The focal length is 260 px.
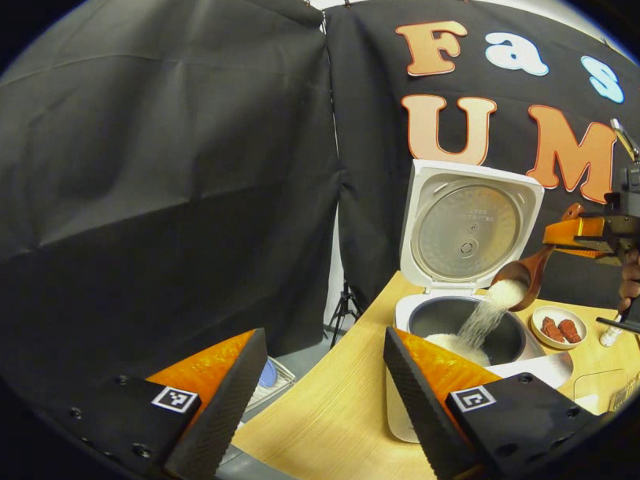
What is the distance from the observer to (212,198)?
525 millimetres

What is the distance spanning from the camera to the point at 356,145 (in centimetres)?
94.4

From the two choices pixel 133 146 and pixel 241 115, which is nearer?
pixel 133 146

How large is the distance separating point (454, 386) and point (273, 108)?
2.517ft

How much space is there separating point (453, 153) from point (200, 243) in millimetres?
819

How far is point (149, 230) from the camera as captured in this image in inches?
15.89

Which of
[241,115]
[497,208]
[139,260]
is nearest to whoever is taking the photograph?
[497,208]

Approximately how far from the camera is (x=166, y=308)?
1.524 feet

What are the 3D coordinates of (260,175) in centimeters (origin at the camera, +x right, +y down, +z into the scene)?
(-16.2, -19.6, 64.6)

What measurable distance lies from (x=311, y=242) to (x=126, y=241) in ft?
2.222

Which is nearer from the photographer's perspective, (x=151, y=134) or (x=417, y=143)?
(x=151, y=134)

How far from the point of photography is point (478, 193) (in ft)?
1.053

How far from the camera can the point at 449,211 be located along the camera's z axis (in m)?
0.351

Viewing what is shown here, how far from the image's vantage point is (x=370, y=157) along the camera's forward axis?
3.087ft

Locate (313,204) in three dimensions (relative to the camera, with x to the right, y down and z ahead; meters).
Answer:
(-0.023, -0.150, 0.917)

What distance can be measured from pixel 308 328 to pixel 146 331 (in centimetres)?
87.1

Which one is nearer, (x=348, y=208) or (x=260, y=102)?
(x=260, y=102)

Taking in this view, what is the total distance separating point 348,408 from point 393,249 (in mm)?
819

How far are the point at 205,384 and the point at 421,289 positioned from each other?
2.482 feet

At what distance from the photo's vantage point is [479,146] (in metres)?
0.645

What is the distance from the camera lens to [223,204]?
0.559 metres

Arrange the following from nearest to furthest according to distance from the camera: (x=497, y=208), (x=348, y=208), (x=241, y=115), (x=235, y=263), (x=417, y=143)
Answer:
(x=497, y=208), (x=241, y=115), (x=235, y=263), (x=417, y=143), (x=348, y=208)

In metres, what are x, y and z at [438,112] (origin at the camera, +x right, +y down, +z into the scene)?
(0.409, -0.497, 0.698)
